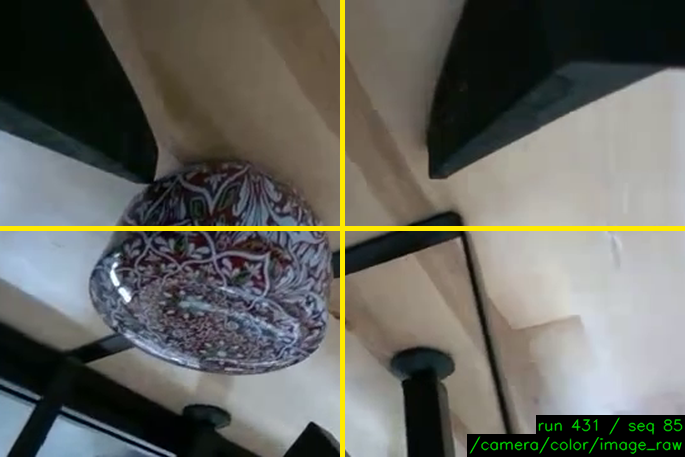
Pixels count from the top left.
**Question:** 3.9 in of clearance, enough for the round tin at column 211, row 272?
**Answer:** yes

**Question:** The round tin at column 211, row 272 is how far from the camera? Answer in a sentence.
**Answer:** The distance from the camera to the round tin at column 211, row 272 comes out to 3.5 in.

